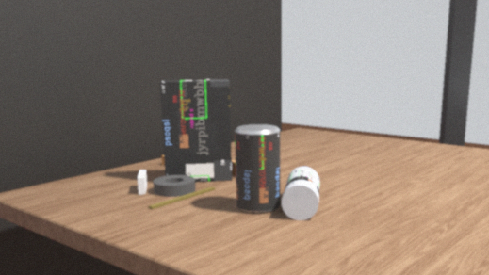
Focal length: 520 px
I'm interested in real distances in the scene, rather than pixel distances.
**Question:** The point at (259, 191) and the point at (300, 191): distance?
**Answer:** 6.3 cm

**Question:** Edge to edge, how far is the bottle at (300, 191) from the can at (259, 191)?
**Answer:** 0.6 cm

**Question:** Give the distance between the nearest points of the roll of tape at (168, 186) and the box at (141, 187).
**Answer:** 1.3 cm

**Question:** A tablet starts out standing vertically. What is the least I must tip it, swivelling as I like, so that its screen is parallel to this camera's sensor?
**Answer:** 10 degrees

